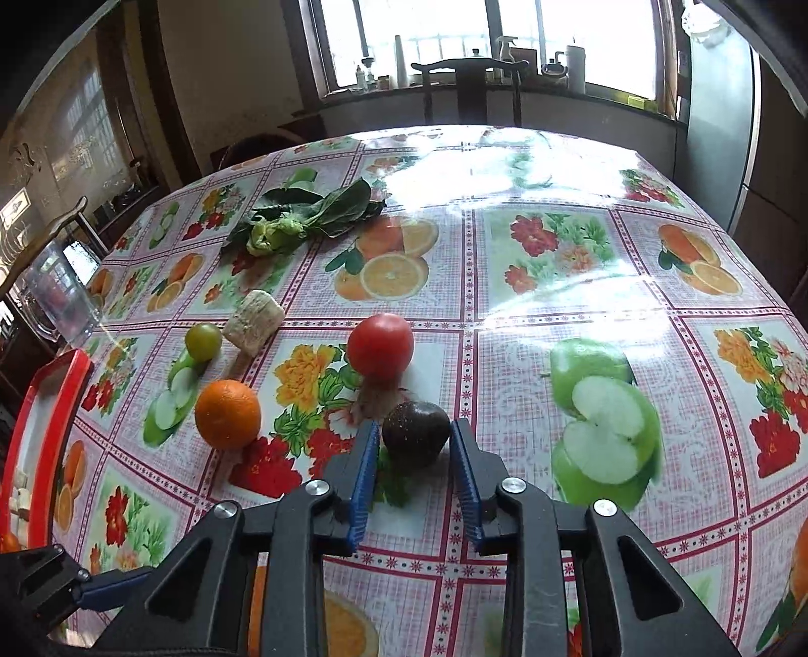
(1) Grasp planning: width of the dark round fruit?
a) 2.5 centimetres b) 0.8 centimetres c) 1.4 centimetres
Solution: a) 2.5 centimetres
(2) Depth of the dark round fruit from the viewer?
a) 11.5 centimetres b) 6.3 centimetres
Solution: a) 11.5 centimetres
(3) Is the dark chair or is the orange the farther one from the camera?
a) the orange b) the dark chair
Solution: b) the dark chair
